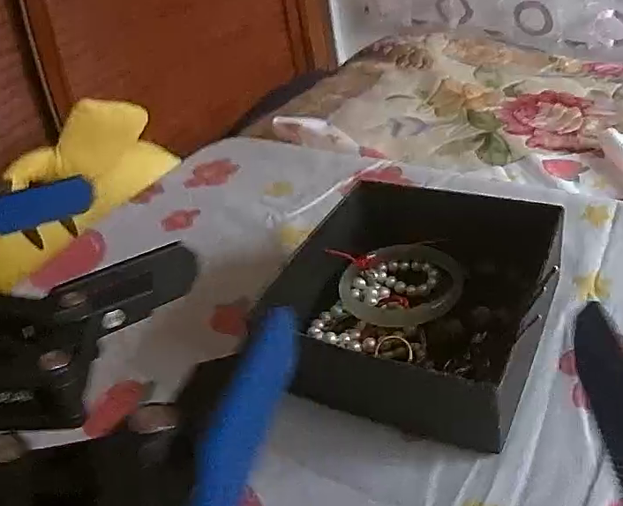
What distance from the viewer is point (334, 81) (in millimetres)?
1278

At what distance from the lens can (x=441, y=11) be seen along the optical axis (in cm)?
203.7

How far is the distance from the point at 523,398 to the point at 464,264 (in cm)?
9.6

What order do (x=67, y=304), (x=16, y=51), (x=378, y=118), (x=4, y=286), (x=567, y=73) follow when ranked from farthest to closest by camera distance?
(x=567, y=73) > (x=378, y=118) > (x=16, y=51) > (x=4, y=286) > (x=67, y=304)

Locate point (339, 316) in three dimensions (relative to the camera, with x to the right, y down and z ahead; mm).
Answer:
(15, 36, 306)

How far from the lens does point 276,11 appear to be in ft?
4.22

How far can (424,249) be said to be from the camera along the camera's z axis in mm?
328

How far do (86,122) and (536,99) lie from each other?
36.37 inches

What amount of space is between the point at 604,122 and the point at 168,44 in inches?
36.29

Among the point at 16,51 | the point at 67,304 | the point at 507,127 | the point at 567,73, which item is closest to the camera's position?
the point at 67,304

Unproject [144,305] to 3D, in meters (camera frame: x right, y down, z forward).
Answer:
(-0.052, 0.017, 0.161)

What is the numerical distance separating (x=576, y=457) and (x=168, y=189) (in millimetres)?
420

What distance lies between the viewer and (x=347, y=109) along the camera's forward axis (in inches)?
44.28

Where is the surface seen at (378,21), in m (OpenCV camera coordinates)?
(0.269, -1.014, 2.229)

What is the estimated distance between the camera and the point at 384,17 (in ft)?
7.21

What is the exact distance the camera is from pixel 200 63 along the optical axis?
1.14 m

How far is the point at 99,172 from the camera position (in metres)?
0.75

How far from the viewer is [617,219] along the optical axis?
0.33 meters

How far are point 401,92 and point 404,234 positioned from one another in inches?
36.30

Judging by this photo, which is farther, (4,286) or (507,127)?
(507,127)

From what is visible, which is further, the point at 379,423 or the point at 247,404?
the point at 379,423

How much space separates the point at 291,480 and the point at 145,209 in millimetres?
315

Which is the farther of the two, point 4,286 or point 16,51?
point 16,51
